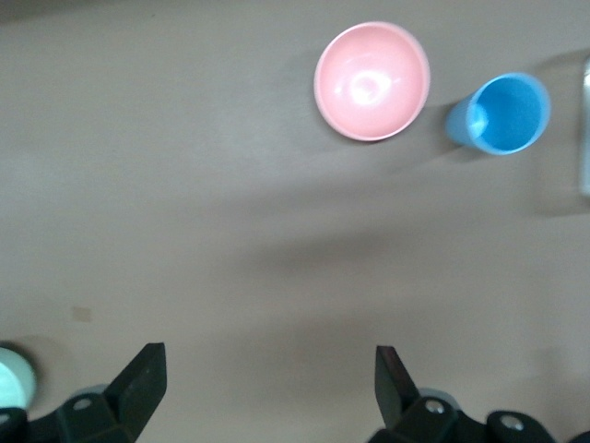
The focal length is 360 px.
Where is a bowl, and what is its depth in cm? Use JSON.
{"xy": [371, 80], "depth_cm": 46.7}
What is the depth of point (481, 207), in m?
0.508
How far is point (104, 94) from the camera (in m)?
0.491
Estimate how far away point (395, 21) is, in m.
0.465
